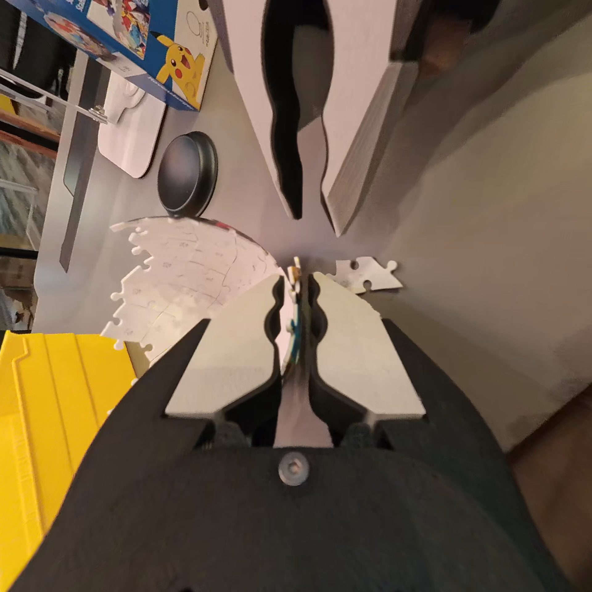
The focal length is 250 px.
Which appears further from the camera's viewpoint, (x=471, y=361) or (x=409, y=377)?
(x=471, y=361)

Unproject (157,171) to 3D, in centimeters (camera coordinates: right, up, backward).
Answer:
(-16.2, 14.5, -29.0)

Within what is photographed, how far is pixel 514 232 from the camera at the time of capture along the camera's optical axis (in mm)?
118

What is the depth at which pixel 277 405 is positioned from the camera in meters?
0.076

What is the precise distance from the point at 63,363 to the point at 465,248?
1.222 ft

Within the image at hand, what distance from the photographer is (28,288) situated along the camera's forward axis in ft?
9.961

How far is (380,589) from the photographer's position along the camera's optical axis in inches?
1.42

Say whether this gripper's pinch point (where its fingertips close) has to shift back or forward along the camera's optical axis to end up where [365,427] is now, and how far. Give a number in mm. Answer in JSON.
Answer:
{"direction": "back", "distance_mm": 84}

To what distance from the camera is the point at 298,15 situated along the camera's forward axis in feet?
0.297

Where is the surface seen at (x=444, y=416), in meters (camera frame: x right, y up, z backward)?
(0.037, -0.030, -0.062)

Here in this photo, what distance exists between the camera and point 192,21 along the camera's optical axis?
0.213 meters

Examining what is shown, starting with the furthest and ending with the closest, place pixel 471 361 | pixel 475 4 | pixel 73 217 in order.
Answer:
1. pixel 73 217
2. pixel 471 361
3. pixel 475 4

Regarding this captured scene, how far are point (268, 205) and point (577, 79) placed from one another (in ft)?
0.564

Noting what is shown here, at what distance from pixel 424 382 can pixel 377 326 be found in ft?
0.083

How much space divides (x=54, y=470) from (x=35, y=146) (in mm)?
2815

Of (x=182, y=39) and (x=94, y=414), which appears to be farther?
(x=94, y=414)

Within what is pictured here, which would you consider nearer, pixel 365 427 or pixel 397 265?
pixel 365 427

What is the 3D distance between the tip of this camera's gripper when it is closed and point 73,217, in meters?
0.507

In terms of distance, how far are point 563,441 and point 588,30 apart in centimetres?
17.6

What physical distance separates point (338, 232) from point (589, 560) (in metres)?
0.172

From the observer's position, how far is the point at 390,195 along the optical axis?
14.8 cm

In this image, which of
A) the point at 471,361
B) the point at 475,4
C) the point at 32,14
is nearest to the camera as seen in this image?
the point at 475,4

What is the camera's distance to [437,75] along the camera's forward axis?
0.443ft

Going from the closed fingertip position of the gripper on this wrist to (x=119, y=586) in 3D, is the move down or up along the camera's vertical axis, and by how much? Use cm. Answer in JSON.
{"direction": "down", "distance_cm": 5.3}

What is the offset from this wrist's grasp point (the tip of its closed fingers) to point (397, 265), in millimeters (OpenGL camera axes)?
(59, 8, -3)

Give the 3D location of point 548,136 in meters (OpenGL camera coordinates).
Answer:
(0.113, 0.072, -0.111)

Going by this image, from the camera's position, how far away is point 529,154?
0.115 meters
